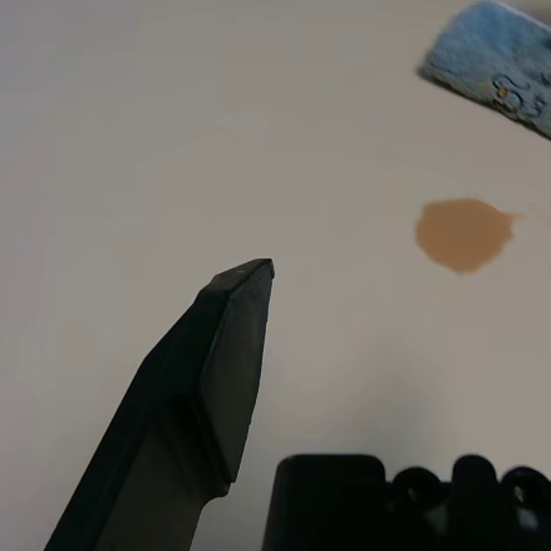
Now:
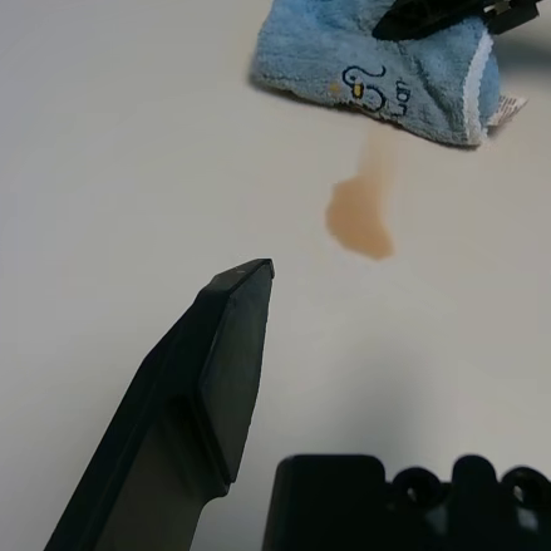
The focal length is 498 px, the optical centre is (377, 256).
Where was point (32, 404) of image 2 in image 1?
hidden
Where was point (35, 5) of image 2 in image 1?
[179, 47]
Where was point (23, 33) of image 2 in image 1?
[168, 70]
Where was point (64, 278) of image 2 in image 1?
[184, 290]
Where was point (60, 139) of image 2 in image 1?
[190, 166]
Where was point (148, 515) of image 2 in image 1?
on the gripper
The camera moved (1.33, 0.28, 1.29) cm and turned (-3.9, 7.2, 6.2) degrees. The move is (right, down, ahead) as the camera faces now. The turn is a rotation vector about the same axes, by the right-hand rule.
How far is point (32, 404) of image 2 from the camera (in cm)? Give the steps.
Match in image 1: hidden, so can't triangulate
Depth: about 17.0 cm
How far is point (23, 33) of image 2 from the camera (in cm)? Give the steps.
Match in image 1: (168, 70)
Lens distortion: small
Corrected for the turn = (168, 70) rotated by (3.9, -7.2, -6.2) degrees = (59, 46)
Disparity in x = 59 - 23 = 36 px
Pixels from centre = 59 - 377 = -318 px
Depth = (focal length * move right - pixels from centre * move ahead) / disparity = (498 * 1.33 - (-318) * 1.29) / 36 = (662.34 - (-410.22)) / 36 = 1072.56 / 36 = 29.8 cm
